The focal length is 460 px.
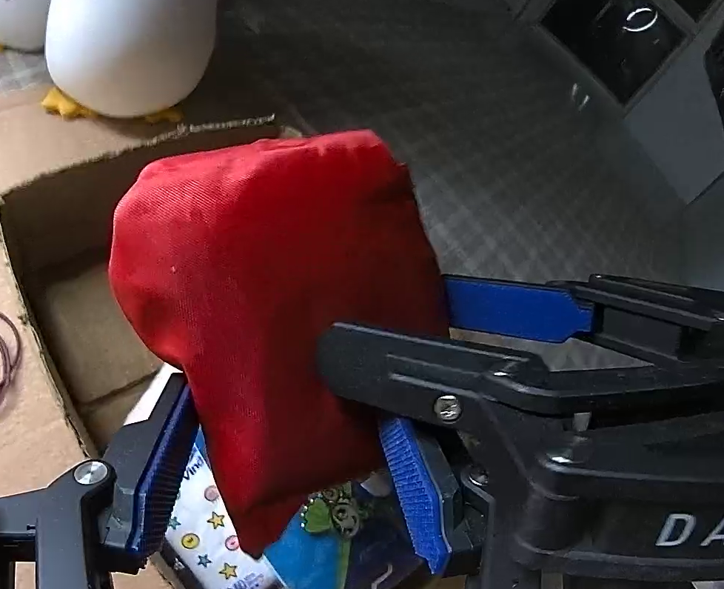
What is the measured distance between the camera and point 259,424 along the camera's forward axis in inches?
4.00

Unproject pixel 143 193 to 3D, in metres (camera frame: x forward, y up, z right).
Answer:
(0.096, 0.023, -0.051)

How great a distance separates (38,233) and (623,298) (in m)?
0.24

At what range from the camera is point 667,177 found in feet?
3.46

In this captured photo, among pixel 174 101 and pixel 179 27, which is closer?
pixel 179 27

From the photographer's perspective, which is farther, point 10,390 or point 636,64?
point 636,64

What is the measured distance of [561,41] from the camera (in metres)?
1.16

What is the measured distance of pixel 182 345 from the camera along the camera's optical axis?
9.8cm

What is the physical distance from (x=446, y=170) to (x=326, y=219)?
346 mm

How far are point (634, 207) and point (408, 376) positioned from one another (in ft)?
2.66

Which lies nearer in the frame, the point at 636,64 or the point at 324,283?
the point at 324,283

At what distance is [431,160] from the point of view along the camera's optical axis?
1.417 feet

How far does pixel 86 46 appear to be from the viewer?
0.665 ft

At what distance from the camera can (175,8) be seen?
0.685 feet

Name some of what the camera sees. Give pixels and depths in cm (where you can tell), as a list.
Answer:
- box [20,270]
- tissue pack [212,536]: 15.4 cm

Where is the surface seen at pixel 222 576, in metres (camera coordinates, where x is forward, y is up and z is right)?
(0.148, -0.111, -0.049)

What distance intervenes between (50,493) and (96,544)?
0.01m

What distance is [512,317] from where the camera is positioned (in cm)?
15.0
